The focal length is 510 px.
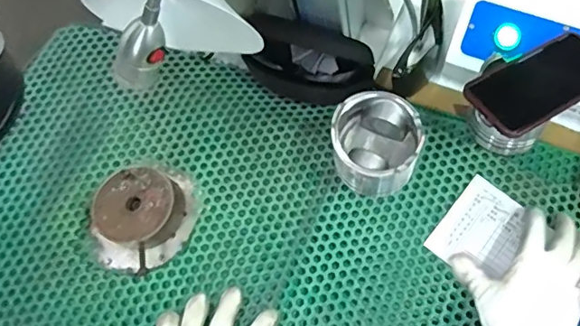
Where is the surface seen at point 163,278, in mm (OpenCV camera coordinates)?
(-128, 120, 568)

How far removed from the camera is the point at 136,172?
58.0 centimetres

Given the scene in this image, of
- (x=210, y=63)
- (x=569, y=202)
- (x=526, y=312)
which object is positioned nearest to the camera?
(x=526, y=312)

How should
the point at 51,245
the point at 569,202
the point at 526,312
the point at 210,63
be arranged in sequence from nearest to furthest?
the point at 526,312
the point at 569,202
the point at 51,245
the point at 210,63

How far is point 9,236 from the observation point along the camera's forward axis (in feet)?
2.00

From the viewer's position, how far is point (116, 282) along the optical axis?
0.57m

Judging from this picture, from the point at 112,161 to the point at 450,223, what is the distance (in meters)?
0.39

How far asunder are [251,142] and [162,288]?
18.1 centimetres

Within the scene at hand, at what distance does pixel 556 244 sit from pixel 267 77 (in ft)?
1.25

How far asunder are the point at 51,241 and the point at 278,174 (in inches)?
9.87

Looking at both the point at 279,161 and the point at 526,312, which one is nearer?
the point at 526,312

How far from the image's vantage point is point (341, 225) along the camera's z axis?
0.56m

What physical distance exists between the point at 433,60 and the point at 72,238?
0.45m

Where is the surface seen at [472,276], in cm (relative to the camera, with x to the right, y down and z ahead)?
(18.3, 11.4, 49.1)

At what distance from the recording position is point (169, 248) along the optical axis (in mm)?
589

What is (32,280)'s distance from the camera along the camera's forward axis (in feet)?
1.94

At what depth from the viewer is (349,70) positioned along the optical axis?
58.1 cm

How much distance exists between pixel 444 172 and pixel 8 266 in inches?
18.77

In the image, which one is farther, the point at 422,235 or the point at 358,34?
the point at 358,34

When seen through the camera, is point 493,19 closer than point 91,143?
Yes

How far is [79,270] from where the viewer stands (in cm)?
58.7

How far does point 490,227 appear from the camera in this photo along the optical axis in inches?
20.70

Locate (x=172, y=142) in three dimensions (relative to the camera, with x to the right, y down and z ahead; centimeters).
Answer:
(-13.1, -2.5, 61.7)
